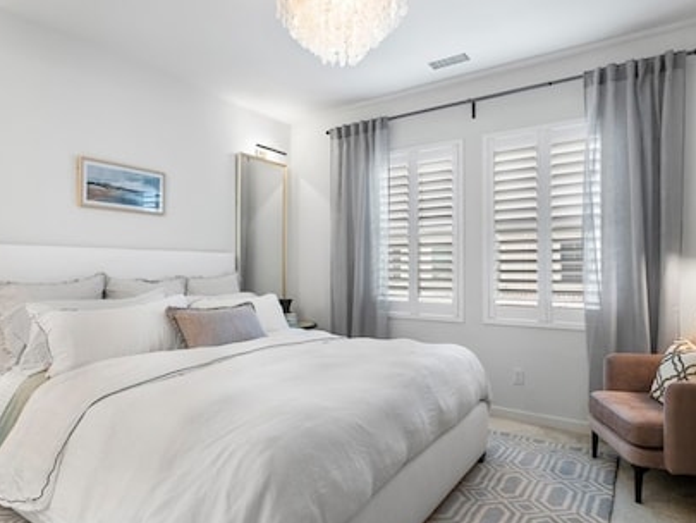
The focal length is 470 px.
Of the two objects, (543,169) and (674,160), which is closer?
(674,160)

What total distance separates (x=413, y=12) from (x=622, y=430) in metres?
2.66

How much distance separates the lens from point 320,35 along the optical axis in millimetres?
2221

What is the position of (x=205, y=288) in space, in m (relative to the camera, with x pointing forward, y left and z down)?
(3.63, 1.12, 0.21)

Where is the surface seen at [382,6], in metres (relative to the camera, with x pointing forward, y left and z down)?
(2.19, -0.16, -1.18)

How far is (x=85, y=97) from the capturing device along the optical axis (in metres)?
3.19

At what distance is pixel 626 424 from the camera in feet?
8.03

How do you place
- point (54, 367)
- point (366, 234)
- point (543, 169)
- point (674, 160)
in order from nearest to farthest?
point (54, 367) < point (674, 160) < point (543, 169) < point (366, 234)

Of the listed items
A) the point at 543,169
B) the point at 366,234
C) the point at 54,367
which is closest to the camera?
the point at 54,367

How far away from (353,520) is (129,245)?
267cm

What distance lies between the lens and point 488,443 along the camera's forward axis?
316 centimetres

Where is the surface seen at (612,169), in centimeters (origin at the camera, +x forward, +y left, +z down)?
(320, -178, -62)

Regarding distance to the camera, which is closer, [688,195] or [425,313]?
[688,195]

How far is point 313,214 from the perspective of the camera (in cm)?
476

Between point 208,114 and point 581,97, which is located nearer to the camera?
point 581,97

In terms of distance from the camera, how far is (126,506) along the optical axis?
1482 millimetres

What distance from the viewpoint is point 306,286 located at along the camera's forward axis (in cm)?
479

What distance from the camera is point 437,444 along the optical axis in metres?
2.22

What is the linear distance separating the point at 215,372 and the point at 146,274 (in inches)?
65.0

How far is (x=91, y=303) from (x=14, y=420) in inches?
30.4

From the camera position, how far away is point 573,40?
10.7ft

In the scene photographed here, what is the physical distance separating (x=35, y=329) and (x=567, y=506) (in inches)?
113

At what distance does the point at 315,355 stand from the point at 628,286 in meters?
2.15
